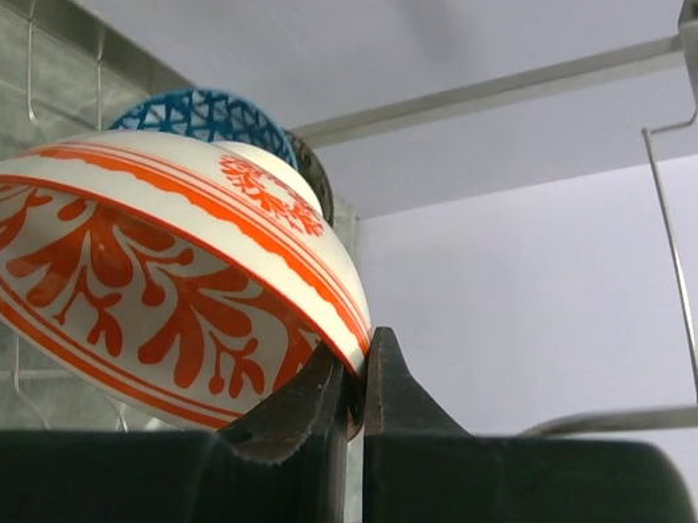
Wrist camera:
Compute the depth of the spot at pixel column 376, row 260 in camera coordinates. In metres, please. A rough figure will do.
0.74 m

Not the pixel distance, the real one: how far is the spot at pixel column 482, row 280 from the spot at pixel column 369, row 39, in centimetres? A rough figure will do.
37 cm

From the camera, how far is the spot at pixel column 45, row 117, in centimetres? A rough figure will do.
30 cm

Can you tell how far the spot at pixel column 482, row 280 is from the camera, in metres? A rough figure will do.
0.67 m

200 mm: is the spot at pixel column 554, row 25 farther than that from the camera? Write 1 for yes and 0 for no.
1

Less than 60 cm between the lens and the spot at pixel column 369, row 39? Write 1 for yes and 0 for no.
1

